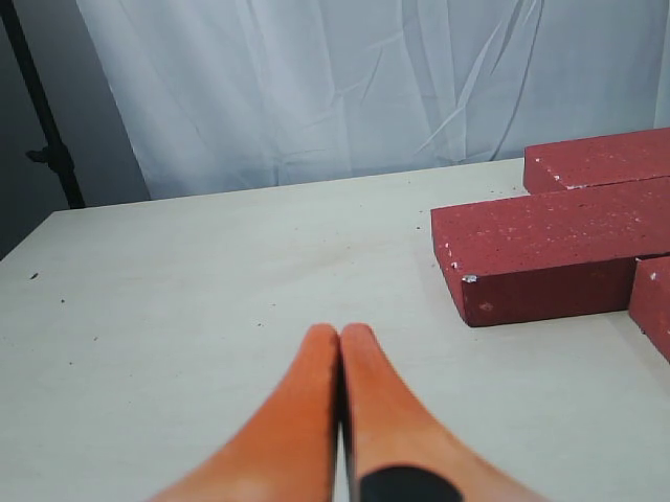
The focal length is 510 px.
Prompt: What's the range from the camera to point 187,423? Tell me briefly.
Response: Roughly 355 millimeters from the viewpoint.

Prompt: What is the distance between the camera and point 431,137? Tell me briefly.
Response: I'd say 712 millimeters.

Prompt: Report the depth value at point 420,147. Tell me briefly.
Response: Point 420,147 sits about 718 millimeters away.

